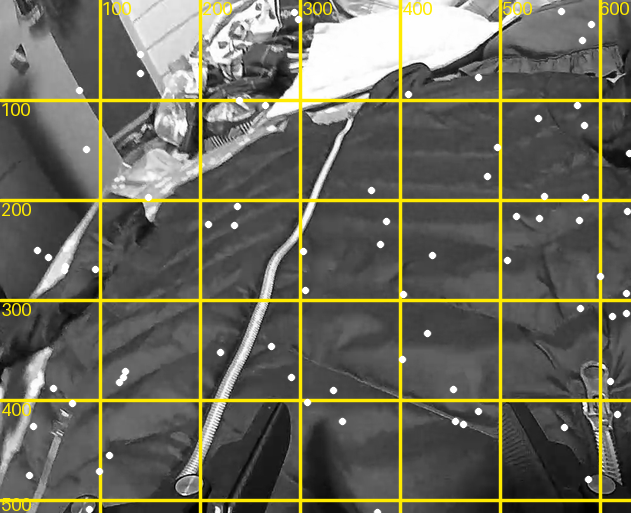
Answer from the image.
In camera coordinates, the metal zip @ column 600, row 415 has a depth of 0.103 metres.
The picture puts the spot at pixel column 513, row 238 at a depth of 0.187 metres.
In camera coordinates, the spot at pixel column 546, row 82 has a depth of 0.288 metres.
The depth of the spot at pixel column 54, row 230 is 1.290 metres.
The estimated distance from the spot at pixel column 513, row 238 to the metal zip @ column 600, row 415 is 0.107 metres.
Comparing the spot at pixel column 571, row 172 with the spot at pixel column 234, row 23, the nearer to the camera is the spot at pixel column 571, row 172.
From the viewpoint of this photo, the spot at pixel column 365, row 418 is 0.149 metres away.
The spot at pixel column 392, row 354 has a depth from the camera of 0.164 metres.
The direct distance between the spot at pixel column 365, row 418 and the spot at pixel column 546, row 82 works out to 0.327 metres.
